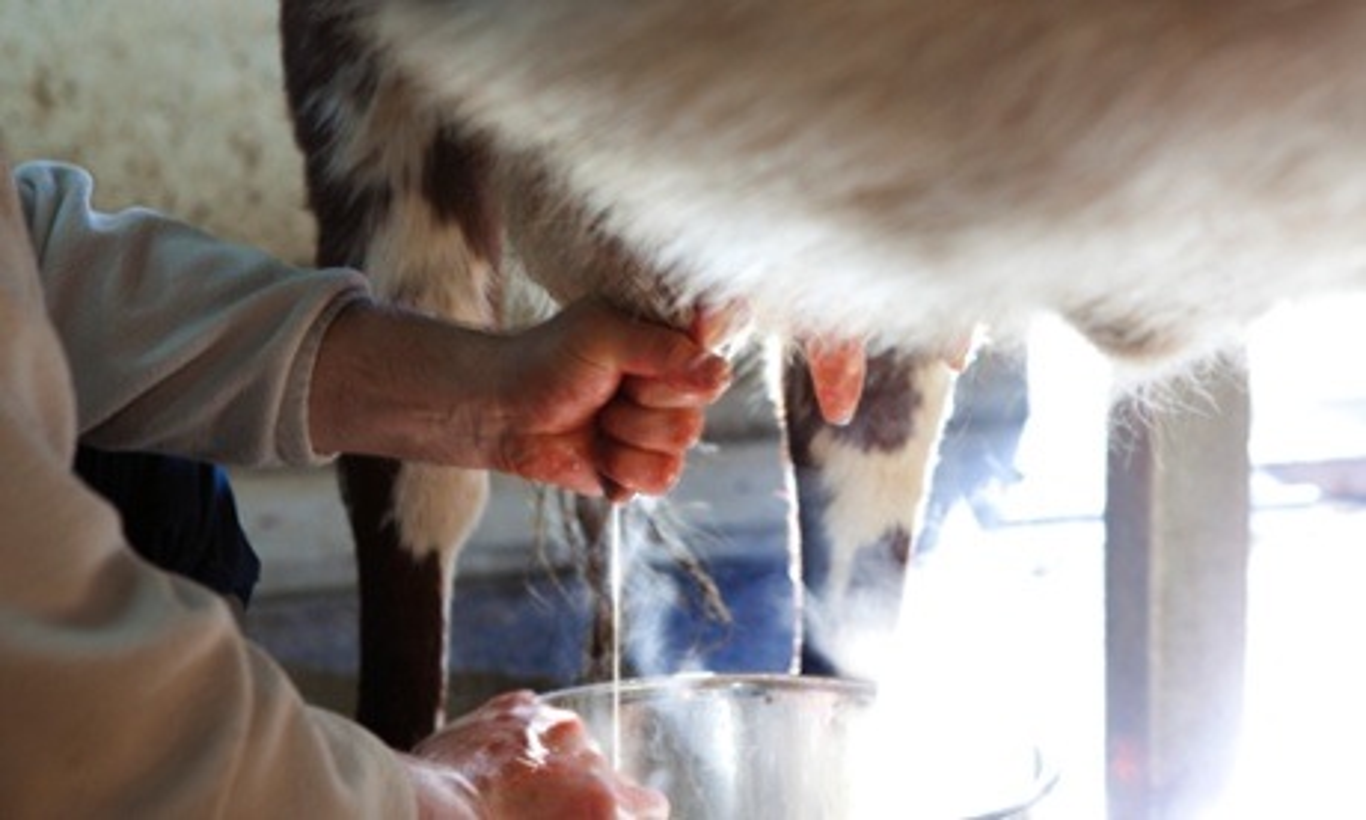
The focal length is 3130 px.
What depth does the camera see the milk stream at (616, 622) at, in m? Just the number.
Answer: 1.552
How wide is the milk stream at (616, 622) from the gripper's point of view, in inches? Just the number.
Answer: 0.1
